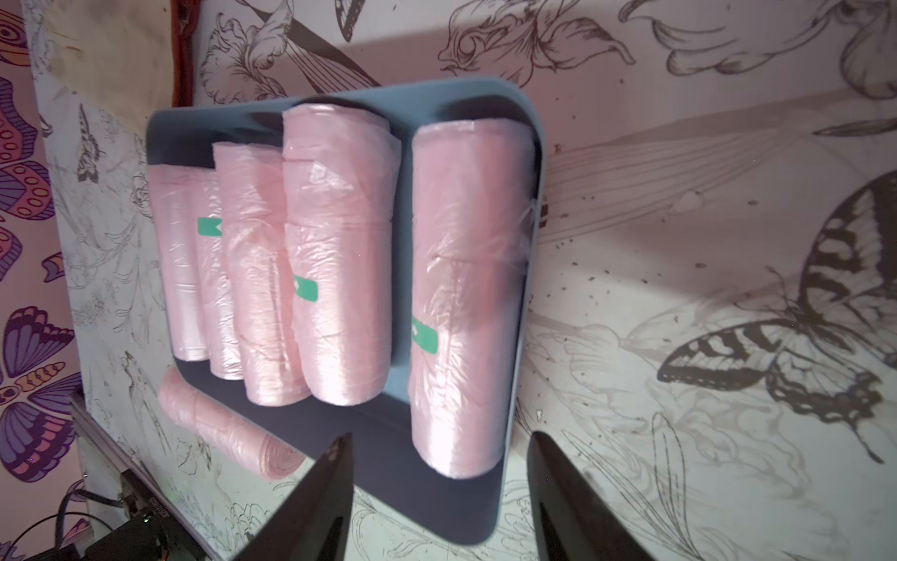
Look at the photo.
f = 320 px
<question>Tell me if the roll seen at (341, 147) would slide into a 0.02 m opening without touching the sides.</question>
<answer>no</answer>
